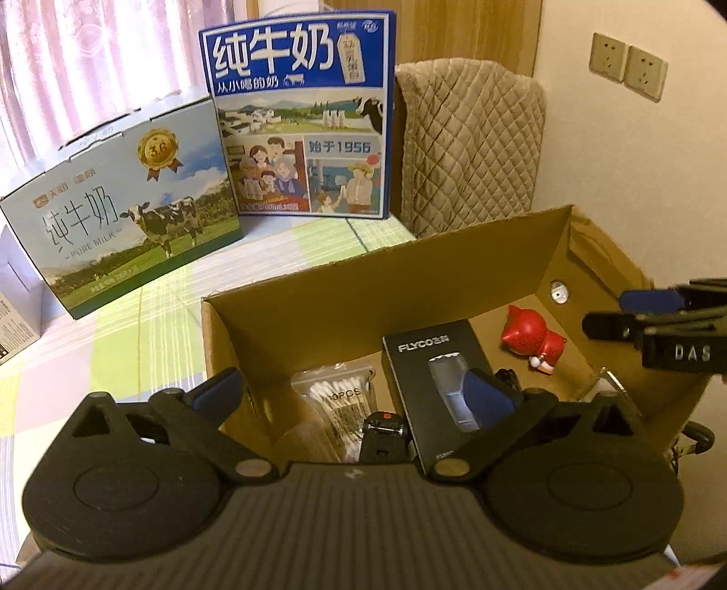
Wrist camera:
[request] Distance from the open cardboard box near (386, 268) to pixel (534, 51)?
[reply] 698mm
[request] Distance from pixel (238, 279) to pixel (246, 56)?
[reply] 268mm
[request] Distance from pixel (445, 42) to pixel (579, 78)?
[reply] 311mm
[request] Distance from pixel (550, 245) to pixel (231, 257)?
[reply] 376mm
